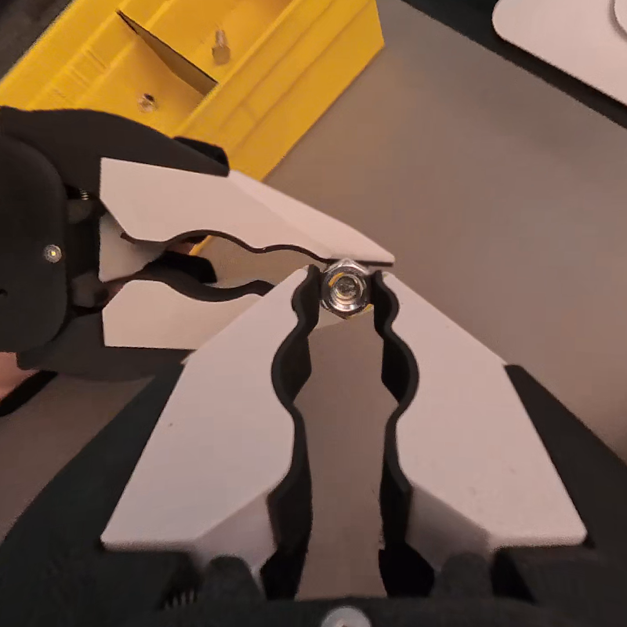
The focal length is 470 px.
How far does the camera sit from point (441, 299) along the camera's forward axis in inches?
12.65

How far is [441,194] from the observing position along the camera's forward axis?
1.129 feet

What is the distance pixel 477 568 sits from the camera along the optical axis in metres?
0.06

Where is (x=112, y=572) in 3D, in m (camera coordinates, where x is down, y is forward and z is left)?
(0.033, 0.063, 0.025)

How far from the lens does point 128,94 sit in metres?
0.49

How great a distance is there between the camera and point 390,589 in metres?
0.28

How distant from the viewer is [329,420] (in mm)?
330

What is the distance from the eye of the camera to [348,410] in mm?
326

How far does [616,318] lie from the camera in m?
0.27

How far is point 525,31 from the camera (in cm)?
34.9
